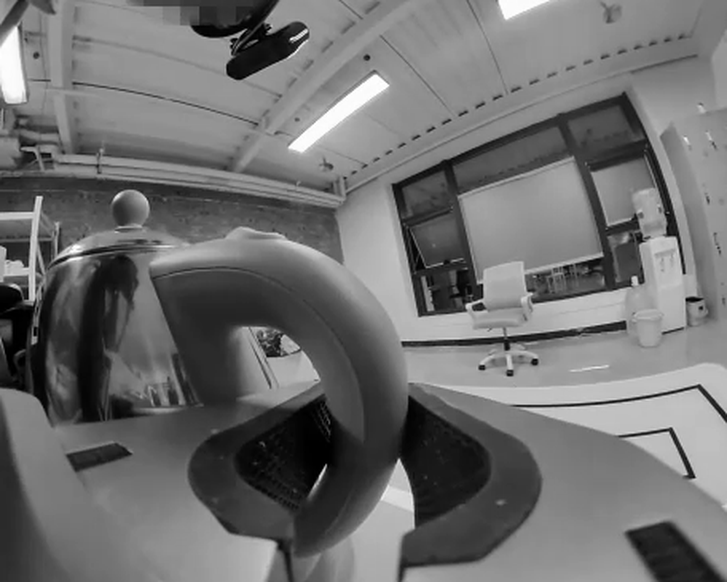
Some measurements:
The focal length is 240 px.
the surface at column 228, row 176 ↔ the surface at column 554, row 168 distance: 3.91 meters
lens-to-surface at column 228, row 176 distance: 2.38 meters
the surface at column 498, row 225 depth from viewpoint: 2.81 meters
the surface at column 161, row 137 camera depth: 1.82 meters
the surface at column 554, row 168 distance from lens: 2.23 meters
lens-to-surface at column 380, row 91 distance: 1.57 meters
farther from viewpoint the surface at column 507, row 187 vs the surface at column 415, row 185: the surface at column 415, row 185
